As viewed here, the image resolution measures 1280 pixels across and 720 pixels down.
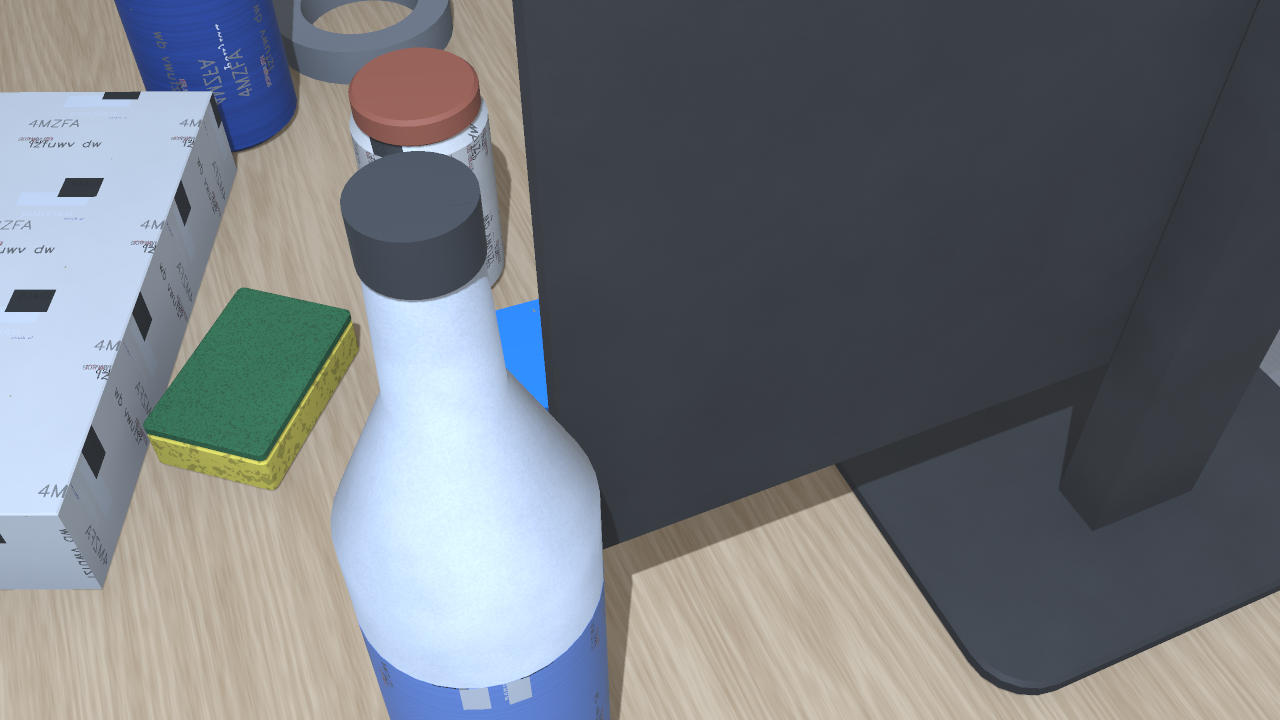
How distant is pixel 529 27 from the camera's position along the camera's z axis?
289mm

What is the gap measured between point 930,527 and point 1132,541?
8.8 centimetres

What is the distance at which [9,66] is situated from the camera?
0.815 metres

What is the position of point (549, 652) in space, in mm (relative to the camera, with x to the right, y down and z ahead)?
(-26, 83, 361)

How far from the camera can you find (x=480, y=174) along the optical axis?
2.028 feet

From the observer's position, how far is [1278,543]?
55.8 cm

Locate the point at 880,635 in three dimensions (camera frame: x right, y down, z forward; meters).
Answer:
(0.102, 0.117, 0.540)

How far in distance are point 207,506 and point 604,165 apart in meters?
0.342

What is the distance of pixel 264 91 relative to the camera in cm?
73.6

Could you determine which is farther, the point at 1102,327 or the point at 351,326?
the point at 351,326

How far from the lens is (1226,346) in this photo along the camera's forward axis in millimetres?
489

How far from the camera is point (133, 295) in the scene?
1.954ft

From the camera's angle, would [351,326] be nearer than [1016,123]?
No

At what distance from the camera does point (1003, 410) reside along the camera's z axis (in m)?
0.609

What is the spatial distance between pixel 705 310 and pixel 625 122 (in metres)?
0.083

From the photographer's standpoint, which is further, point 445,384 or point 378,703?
point 378,703

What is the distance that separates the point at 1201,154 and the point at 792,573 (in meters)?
0.243
